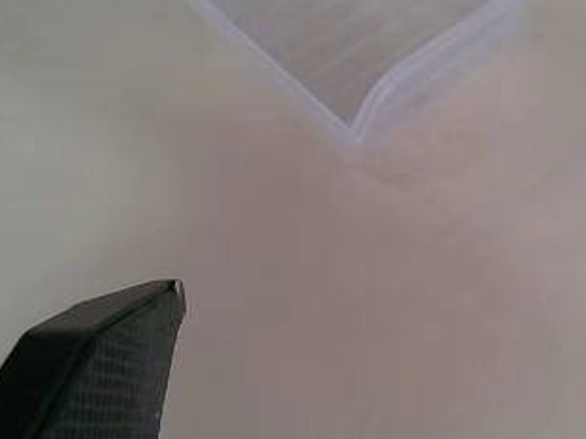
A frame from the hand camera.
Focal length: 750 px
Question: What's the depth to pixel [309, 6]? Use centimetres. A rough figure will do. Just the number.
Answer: 32

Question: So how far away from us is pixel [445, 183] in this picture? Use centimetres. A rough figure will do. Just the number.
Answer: 27

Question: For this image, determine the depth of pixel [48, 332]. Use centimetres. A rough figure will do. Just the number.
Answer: 8

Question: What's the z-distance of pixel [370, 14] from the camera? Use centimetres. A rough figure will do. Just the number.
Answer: 32

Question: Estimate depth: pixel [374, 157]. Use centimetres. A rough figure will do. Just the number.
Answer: 28

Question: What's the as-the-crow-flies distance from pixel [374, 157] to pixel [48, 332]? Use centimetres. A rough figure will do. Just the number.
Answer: 21

